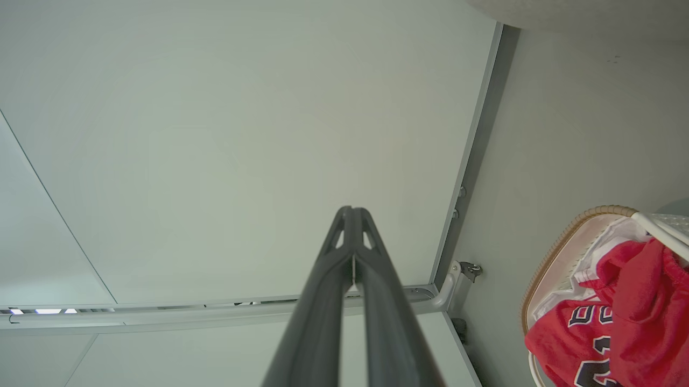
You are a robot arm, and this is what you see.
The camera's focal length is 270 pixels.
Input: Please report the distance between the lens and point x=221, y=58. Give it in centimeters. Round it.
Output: Roughly 58 centimeters from the viewpoint.
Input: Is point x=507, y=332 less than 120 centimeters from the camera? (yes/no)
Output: yes
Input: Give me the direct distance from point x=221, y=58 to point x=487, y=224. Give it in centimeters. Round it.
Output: Roughly 81 centimeters in a straight line.
